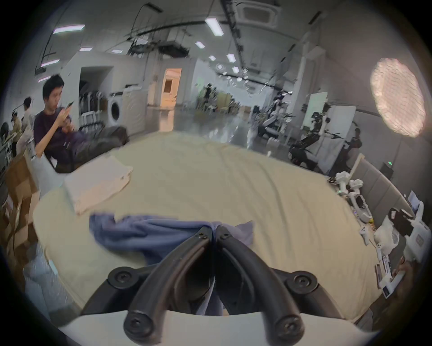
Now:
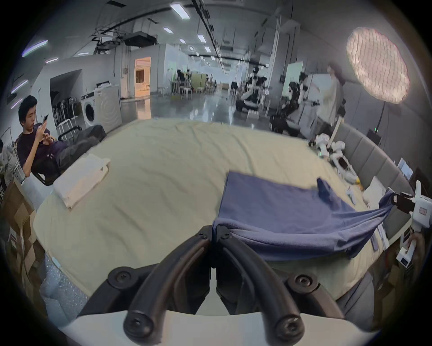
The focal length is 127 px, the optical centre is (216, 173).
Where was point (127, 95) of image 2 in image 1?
[153, 102]
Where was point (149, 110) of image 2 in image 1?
[172, 122]
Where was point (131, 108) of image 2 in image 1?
[154, 116]
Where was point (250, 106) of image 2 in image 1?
[271, 133]
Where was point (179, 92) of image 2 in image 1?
[204, 109]
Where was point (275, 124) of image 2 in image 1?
[295, 154]
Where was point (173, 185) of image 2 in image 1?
[202, 213]
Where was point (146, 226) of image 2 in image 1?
hidden
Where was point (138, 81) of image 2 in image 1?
[165, 90]
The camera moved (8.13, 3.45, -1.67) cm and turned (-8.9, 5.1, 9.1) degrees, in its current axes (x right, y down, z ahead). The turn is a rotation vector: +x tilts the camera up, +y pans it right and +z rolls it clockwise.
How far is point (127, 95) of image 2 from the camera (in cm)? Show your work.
In image 1: (153, 102)
Lens distortion: too large to triangulate
Depth by eye ≈ 486.0 cm
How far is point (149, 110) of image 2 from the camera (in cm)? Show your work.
In image 1: (172, 122)
Lens distortion: too large to triangulate
Depth by eye ≈ 306.2 cm
